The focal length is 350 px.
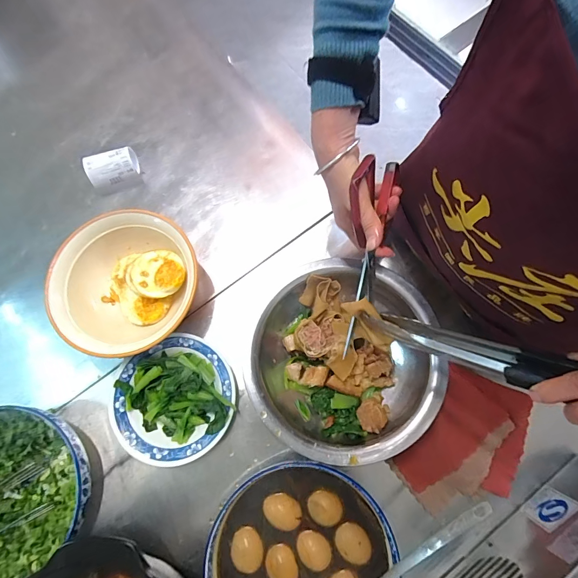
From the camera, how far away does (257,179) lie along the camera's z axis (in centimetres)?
62.1

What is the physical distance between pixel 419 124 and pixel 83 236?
139.2 centimetres

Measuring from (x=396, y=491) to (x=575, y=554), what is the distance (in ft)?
0.806

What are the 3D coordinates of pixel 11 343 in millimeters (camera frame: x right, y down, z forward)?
(-440, 87, 561)

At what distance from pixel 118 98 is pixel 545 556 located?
3.032ft

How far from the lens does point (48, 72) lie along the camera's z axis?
68.0 centimetres

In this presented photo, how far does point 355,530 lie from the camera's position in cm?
42.4

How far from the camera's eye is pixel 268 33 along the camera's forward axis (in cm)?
165.2

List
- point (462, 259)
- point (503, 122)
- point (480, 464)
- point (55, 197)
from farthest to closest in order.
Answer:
point (55, 197), point (480, 464), point (462, 259), point (503, 122)

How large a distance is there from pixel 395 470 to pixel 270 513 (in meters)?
0.178

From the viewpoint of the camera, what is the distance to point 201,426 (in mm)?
481

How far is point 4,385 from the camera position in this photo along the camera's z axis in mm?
532

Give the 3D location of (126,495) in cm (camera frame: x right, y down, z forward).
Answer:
(-24.4, 31.1, 53.1)

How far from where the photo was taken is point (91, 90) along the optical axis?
670mm

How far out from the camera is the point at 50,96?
66.9 cm

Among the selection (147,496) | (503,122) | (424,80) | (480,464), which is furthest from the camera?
(424,80)

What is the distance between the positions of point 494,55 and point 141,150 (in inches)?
23.22

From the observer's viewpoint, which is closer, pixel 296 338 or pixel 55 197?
pixel 296 338

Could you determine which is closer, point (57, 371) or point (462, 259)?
point (462, 259)

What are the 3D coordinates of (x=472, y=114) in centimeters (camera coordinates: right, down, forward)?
(13.7, -13.0, 26.5)

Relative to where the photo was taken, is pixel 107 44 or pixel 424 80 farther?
pixel 424 80

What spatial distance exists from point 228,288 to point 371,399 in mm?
310

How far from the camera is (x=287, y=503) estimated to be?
43.8 cm
